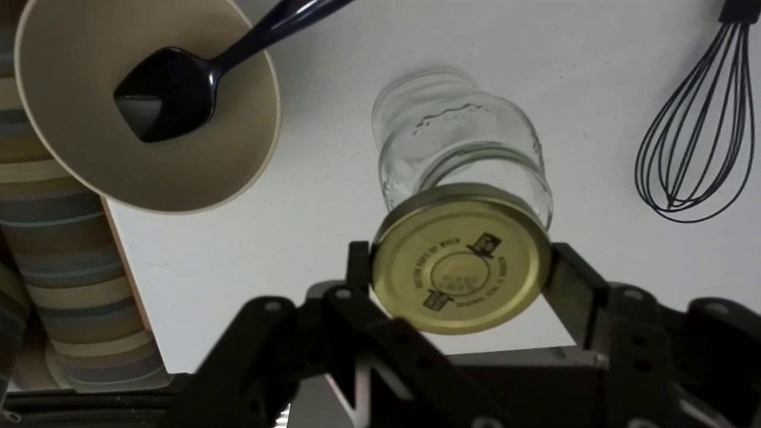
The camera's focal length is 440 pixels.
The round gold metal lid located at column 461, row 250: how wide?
Just about 2.4 inches.

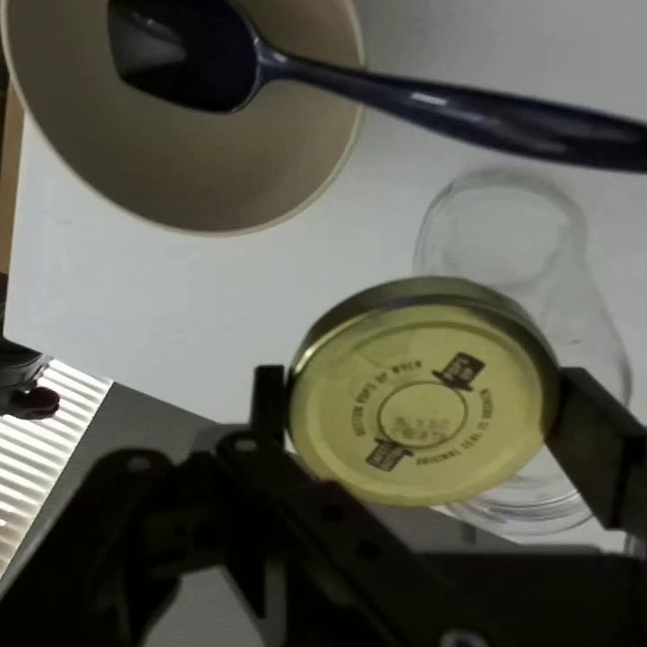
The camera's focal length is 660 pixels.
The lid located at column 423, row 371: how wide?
Just about 2.4 inches.

